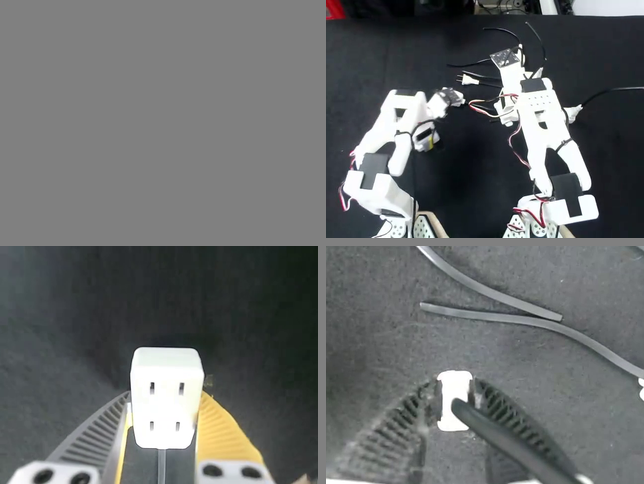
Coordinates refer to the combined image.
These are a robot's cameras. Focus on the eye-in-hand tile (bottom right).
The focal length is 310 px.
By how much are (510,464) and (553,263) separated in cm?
11.2

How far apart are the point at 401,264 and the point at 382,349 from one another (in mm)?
48

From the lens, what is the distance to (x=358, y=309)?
6.59 inches

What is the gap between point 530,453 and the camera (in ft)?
0.284

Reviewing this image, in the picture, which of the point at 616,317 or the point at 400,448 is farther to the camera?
the point at 616,317

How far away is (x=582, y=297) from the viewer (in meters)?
0.169

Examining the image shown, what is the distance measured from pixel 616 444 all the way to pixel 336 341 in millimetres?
176

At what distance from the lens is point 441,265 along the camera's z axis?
16.1 cm

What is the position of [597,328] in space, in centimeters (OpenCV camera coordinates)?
(6.2, -2.0, 17.5)

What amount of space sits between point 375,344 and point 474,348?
2.19 inches

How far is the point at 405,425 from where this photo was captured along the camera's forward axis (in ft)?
0.329

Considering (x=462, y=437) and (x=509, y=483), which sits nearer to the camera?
(x=509, y=483)

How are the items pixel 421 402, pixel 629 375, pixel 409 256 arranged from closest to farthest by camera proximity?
pixel 421 402, pixel 409 256, pixel 629 375

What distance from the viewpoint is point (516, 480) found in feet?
0.275

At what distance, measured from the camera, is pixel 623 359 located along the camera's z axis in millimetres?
180

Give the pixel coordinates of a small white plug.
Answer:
[454,400]

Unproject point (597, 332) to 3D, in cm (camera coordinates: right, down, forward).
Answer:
(6.2, -1.8, 17.6)

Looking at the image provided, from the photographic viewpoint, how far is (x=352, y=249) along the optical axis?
0.157m
